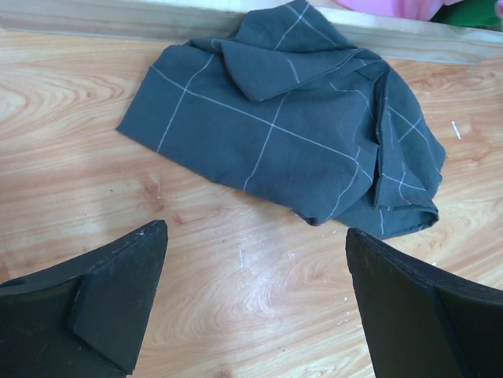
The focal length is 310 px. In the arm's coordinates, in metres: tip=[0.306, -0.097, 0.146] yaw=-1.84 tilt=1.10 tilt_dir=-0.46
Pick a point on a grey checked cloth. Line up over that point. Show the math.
Grey checked cloth: pixel (291, 126)
Spot straight below the gripper: (204, 238)
Gap right in the picture ≈ 0.067 m
Gap up in the picture ≈ 0.103 m
Picture right, in the arm's axes = (cos(yaw), sin(yaw)) = (cos(-1.84), sin(-1.84)) = (-0.266, -0.964)
Picture up, in the arm's axes = (-sin(yaw), cos(yaw)) = (0.964, -0.266)
Move = gap right · picture right + gap up · picture up = 0.067 · (-0.266, -0.964) + 0.103 · (0.964, -0.266) = (0.081, -0.092) m
New position = tip + move = (0.306, -0.097) + (0.081, -0.092) = (0.387, -0.189) m
Distance to move = √(0.081² + (-0.092)²) = 0.123 m
Already lined up (within 0.02 m)? 0.123 ≥ 0.02, so no
